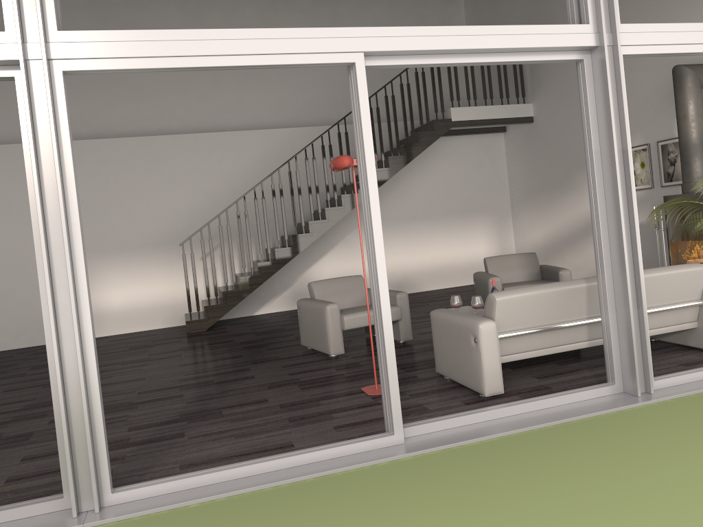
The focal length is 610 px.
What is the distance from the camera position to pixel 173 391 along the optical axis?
5.30 metres

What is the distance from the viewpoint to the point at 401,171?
10.6m

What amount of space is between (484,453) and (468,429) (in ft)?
1.04

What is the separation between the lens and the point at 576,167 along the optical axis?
9.26m

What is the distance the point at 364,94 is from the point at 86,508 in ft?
8.38

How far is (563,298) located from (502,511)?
6.74 feet

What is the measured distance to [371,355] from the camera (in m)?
5.93

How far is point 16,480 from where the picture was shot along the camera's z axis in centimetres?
354

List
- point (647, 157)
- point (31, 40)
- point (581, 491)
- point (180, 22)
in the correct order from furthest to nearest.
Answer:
point (180, 22)
point (647, 157)
point (31, 40)
point (581, 491)

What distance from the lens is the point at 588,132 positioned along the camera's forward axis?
153 inches

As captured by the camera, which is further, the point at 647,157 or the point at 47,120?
the point at 647,157

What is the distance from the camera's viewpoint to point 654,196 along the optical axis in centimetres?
782

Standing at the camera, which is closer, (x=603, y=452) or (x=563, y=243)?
(x=603, y=452)

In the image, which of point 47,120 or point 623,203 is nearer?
point 47,120

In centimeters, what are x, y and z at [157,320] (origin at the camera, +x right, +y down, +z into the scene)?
(-302, 125, 948)

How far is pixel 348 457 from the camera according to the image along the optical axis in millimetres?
3303

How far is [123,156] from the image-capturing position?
937cm

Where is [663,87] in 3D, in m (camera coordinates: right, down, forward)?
(3.84, -1.88, 7.49)

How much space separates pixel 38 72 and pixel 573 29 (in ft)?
9.92

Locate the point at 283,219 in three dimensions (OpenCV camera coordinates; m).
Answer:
(-1.00, -0.31, 9.04)

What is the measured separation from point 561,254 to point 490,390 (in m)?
6.32

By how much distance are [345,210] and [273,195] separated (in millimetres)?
1124

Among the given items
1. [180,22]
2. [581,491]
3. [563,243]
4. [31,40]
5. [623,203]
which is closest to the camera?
[581,491]
